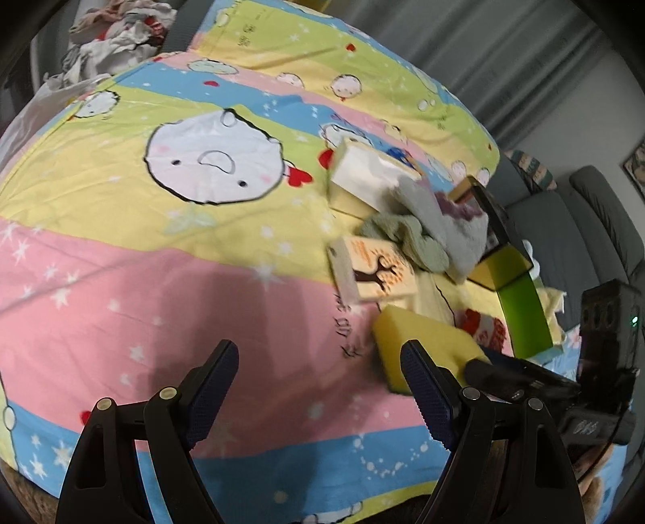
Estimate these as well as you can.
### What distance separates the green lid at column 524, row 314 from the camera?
290 mm

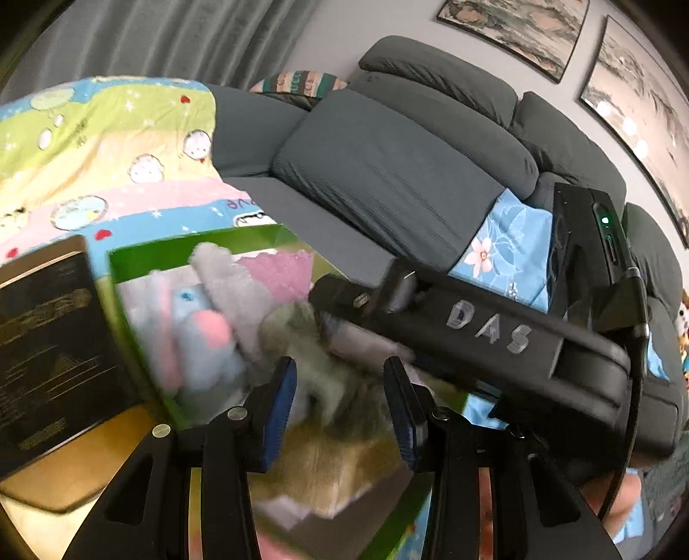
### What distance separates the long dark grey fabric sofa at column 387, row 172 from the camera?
567 mm

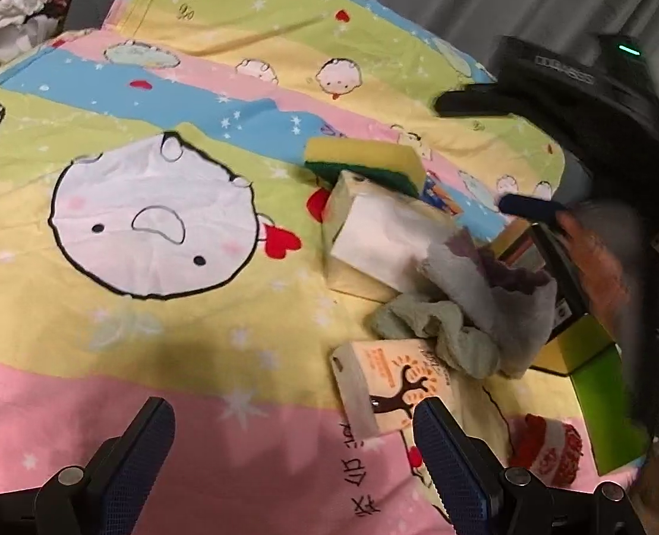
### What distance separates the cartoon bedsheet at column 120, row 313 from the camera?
159 mm

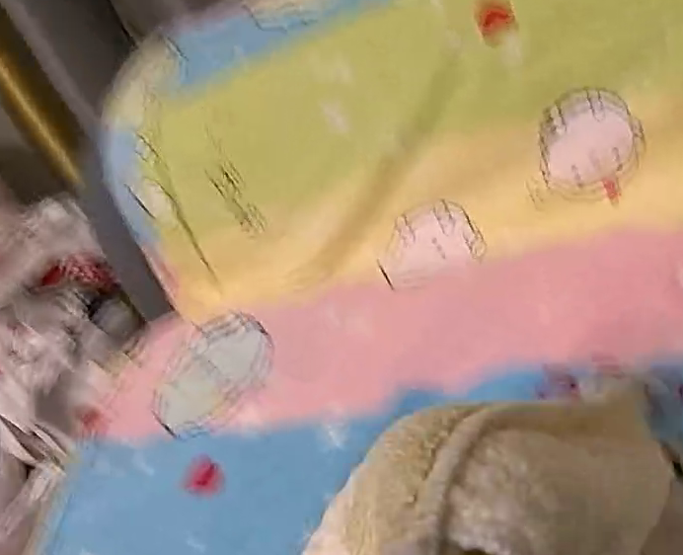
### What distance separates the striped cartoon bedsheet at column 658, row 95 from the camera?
338 mm

